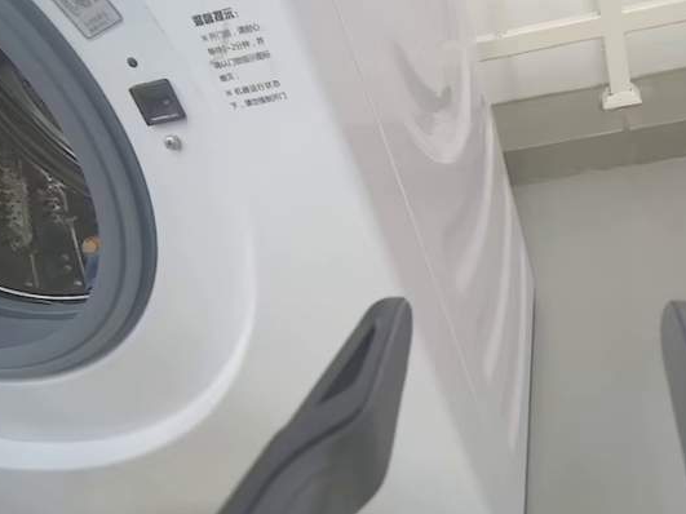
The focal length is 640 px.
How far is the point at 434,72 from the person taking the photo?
0.510 m

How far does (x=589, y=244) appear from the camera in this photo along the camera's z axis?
0.920 m

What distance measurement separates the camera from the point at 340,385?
9.4 centimetres

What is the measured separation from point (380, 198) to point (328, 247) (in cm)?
4.0

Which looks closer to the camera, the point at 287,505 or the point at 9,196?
the point at 287,505

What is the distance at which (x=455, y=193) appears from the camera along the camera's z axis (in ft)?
1.690

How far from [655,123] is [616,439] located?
64.8cm

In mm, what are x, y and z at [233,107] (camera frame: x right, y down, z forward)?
(-52, -73, 335)

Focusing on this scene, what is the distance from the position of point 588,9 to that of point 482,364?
898 millimetres

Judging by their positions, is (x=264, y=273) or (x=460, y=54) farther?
(x=460, y=54)

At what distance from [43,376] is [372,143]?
1.045 feet

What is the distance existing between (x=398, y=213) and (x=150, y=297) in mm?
176

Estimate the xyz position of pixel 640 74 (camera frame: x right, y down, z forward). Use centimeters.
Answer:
(59.8, -38.2, 120.9)

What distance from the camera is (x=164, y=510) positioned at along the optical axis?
55.5cm

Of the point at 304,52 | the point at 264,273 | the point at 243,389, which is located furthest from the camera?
the point at 243,389

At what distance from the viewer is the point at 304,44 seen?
1.018ft

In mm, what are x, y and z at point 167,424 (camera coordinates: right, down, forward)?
(-124, 123, 508)

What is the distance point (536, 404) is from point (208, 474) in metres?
0.360

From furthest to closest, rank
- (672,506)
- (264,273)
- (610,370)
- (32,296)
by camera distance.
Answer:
(610,370), (32,296), (672,506), (264,273)

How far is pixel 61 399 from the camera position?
53.5cm

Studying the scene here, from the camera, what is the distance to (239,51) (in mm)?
319

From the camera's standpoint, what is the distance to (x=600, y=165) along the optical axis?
1.099 meters

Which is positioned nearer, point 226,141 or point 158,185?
point 226,141
